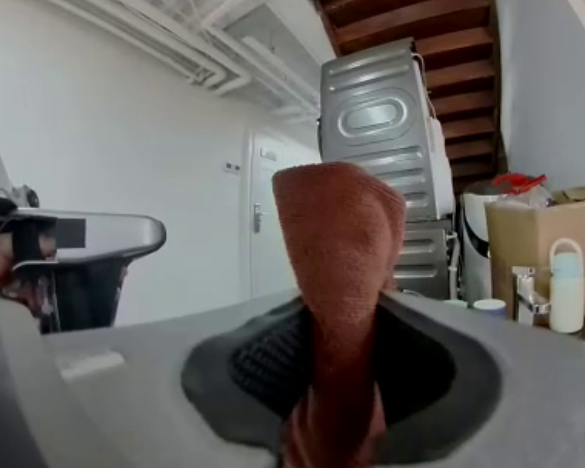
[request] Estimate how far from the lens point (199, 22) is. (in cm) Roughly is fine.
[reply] 141
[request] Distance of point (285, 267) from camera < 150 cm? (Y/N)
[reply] N.
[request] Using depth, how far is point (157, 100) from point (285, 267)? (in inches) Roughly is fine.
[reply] 94
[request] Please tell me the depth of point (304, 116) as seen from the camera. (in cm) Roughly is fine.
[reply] 289
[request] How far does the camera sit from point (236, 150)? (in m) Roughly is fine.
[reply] 2.49
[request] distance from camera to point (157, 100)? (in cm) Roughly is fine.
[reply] 174
